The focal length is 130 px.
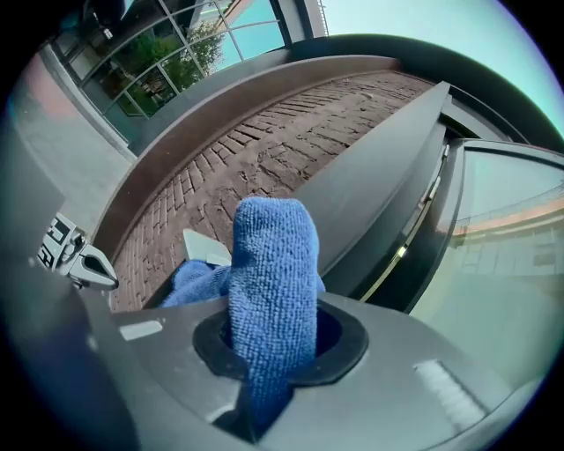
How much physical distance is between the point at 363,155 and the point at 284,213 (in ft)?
0.805

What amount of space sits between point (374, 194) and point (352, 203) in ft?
0.130

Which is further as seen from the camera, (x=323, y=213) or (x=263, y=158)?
(x=263, y=158)

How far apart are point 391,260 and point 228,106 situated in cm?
110.1

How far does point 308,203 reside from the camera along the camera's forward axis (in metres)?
0.203

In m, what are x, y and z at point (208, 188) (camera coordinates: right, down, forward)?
(-0.312, -0.143, 0.500)

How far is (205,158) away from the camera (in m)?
0.638

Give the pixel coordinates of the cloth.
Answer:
(270, 283)

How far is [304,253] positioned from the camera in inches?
2.47

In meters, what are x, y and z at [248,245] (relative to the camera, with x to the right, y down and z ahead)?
(-0.016, 0.011, 0.062)

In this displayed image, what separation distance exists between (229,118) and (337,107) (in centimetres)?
66.0

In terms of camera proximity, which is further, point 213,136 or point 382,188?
point 213,136

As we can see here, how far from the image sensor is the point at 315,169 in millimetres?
389

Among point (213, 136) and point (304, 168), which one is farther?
point (213, 136)

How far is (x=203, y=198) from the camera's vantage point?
480 mm

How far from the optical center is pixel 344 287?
244mm

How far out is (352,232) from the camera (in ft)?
0.536

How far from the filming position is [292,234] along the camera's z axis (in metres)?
0.064
